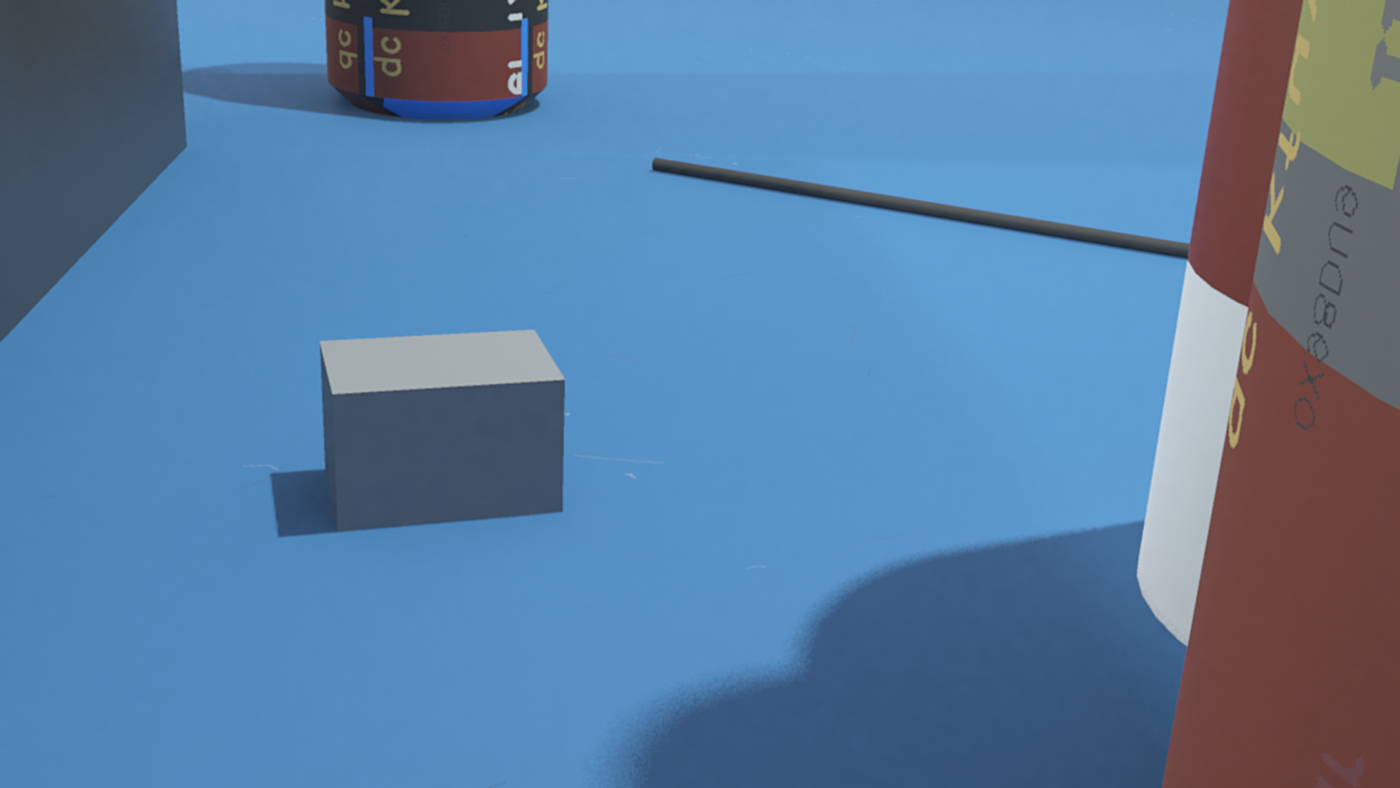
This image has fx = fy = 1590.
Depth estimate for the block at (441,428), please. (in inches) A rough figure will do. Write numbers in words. Eight inches
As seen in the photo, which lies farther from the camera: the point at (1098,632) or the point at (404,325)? The point at (404,325)
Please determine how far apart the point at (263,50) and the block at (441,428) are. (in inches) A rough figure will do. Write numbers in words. Fourteen inches
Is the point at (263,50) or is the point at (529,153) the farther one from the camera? The point at (263,50)
